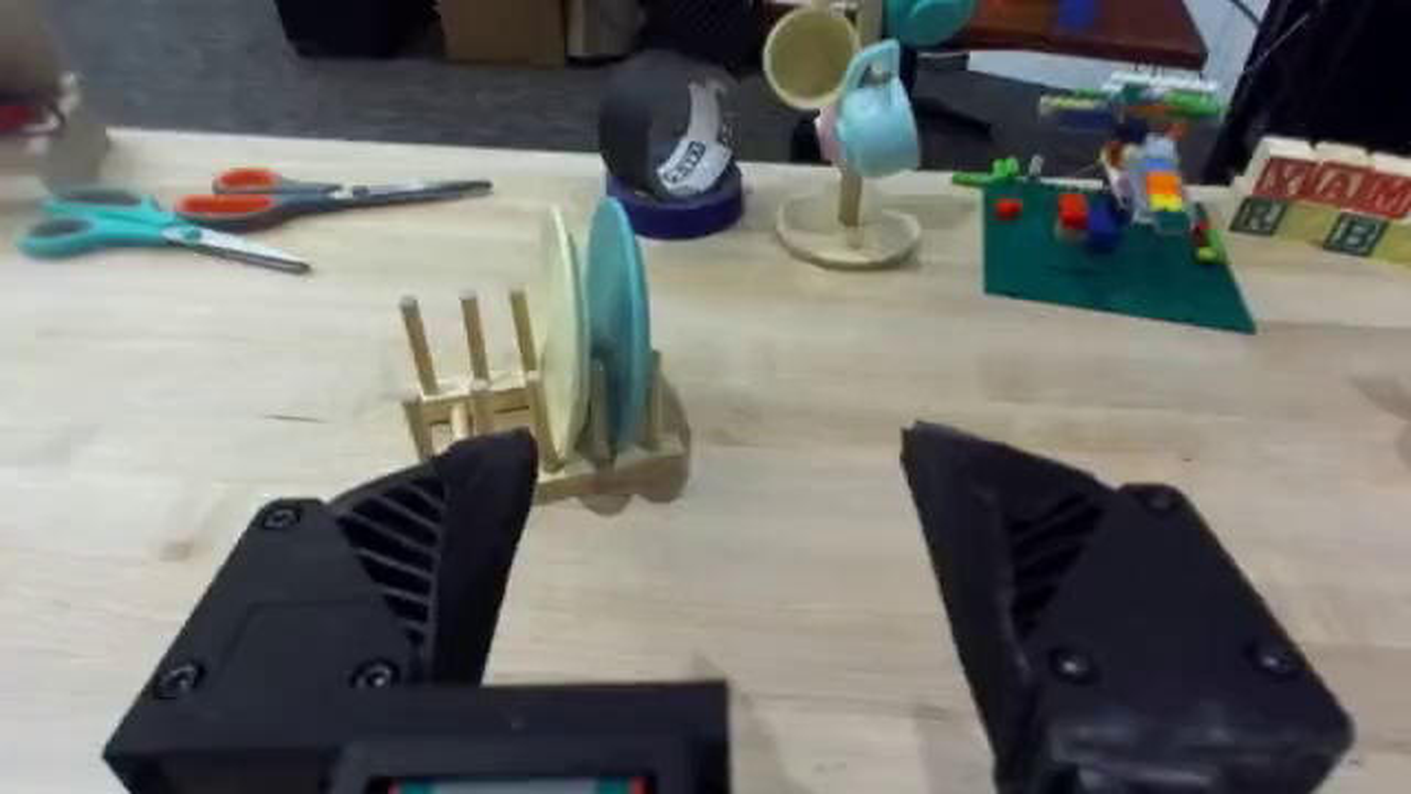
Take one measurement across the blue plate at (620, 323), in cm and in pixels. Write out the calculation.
Physical size: about 10.8 cm
Edge pixels: (609, 199), (628, 445)
Size in the image = sqrt((628 - 609)^2 + (445 - 199)^2) = 247 px
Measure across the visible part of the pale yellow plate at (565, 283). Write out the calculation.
Physical size: about 10.3 cm
Edge pixels: (551, 210), (569, 452)
Size in the image = sqrt((569 - 551)^2 + (452 - 210)^2) = 243 px
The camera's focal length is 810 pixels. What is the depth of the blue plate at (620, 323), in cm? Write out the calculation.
Distance from the camera = focal length * physical size / size in the image = 810 * 10.8 / 247 = 35.4 cm
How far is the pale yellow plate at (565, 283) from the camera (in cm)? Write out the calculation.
Distance from the camera = focal length * physical size / size in the image = 810 * 10.3 / 243 = 34.3 cm
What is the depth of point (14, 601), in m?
0.333
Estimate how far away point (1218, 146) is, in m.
2.241
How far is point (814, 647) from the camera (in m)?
0.328
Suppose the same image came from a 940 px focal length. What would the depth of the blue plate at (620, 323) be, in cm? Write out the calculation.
Distance from the camera = focal length * physical size / size in the image = 940 * 10.8 / 247 = 41.1 cm
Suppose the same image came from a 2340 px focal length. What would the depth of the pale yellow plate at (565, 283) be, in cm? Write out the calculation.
Distance from the camera = focal length * physical size / size in the image = 2340 * 10.3 / 243 = 99.2 cm
